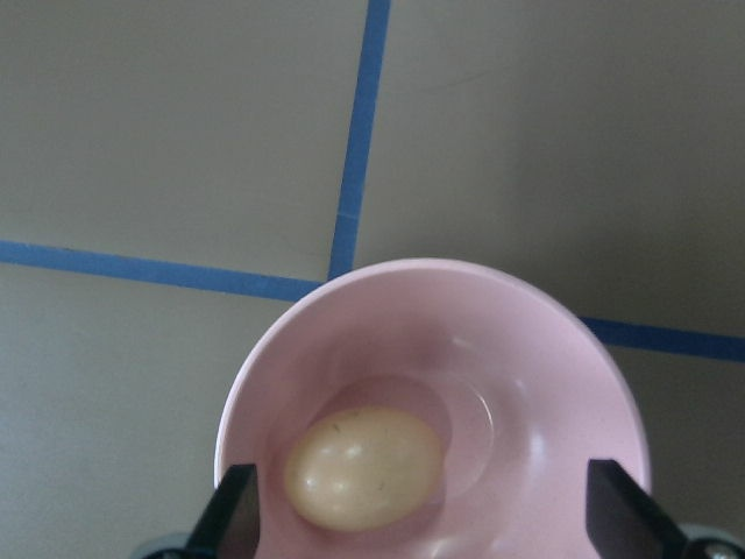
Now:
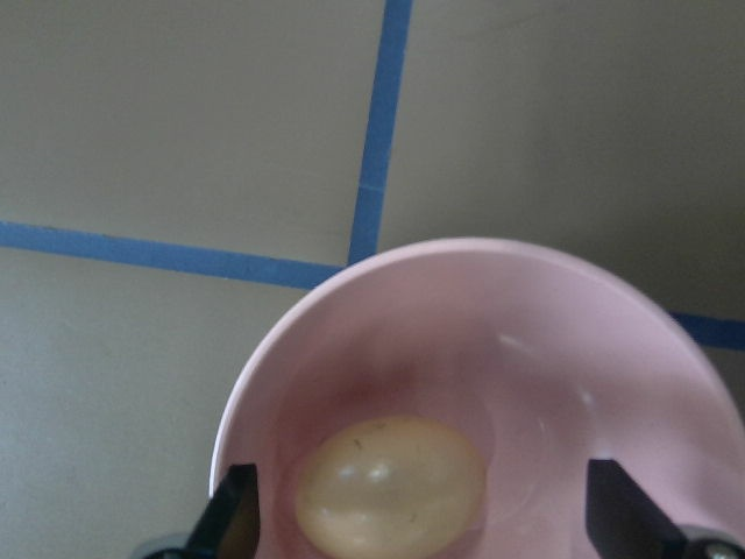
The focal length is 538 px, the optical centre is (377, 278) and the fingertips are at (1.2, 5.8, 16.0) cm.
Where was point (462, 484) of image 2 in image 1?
[422, 460]
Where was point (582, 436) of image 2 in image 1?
[523, 426]
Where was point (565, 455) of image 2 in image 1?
[509, 442]
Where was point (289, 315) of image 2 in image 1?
[277, 323]
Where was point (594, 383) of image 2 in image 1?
[530, 379]
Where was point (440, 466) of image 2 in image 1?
[404, 445]
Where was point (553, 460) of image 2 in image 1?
[500, 445]
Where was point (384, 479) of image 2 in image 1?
[358, 456]
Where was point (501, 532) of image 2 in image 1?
[457, 504]
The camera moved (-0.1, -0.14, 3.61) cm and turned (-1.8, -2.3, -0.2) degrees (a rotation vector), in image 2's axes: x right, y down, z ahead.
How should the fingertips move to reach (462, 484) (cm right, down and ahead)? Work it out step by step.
Same point in image 1: (422, 460)
Lens distortion: small
Corrected for the turn = (422, 460) rotated by (1.8, 2.3, 0.2) degrees = (443, 442)
Parallax in y = 442 - 484 = -42 px
Pixels from centre = 442 - 278 = 164 px
Depth = (focal length · move down - pixels from centre · move ahead) / parallax = (538 · (-0.14) - 164 · 3.61) / (-42) = (-75.32 - 592.04) / (-42) = -667.36 / (-42) = 15.9 cm
Right of the camera = (x - centre x) · depth / focal length = (462 - 377) · 15.9 / 538 = 2.5 cm
Down from the camera = (y - centre y) · depth / focal length = (484 - 278) · 15.9 / 538 = 6.1 cm
Offset = (right, down, depth) - fingertips = (2.5, 6.1, 15.9) - (1.2, 5.8, 16.0) = (1.3, 0.3, -0.1) cm
Between the fingers? yes
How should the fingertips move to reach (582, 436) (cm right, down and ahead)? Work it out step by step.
Same point in image 1: (523, 426)
Lens distortion: small
Corrected for the turn = (523, 426) rotated by (1.8, 2.3, 0.2) degrees = (545, 410)
Parallax in x = 545 - 582 = -37 px
Pixels from centre = 545 - 377 = 168 px
Depth = (focal length · move right - pixels from centre · move ahead) / parallax = (538 · (-0.1) - 168 · 3.61) / (-37) = (-53.8 - 606.48) / (-37) = -660.28 / (-37) = 17.8 cm
Right of the camera = (x - centre x) · depth / focal length = (582 - 377) · 17.8 / 538 = 6.8 cm
Down from the camera = (y - centre y) · depth / focal length = (436 - 278) · 17.8 / 538 = 5.2 cm
Offset = (right, down, depth) - fingertips = (6.8, 5.2, 17.8) - (1.2, 5.8, 16.0) = (5.6, -0.6, 1.8) cm
Between the fingers? no
